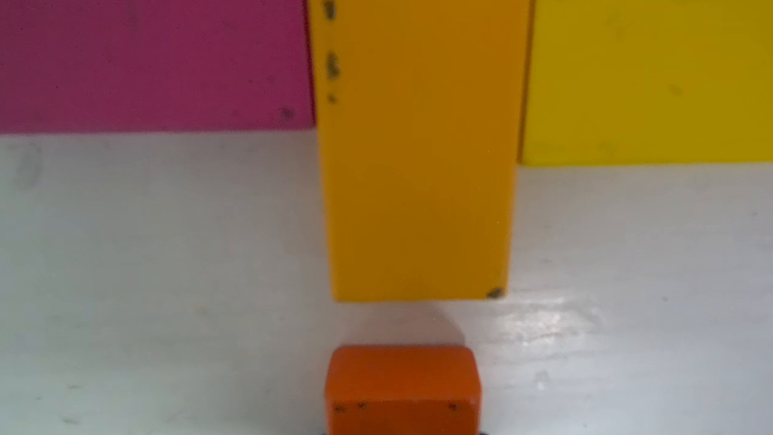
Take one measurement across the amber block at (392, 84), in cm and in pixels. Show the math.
Actual size ≈ 2.9 cm
Opposite edges: (314, 84), (527, 84)
Size in pixels = 527 - 314 = 213 px
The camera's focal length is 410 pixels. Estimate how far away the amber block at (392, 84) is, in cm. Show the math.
Depth = focal length * actual size / size in pixels = 410 * 2.9 / 213 = 5.6 cm
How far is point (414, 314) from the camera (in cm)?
8.6
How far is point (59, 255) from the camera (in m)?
0.08
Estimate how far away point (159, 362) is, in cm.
8.8
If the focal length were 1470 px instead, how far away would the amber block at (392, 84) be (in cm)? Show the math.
Depth = focal length * actual size / size in pixels = 1470 * 2.9 / 213 = 20.0 cm
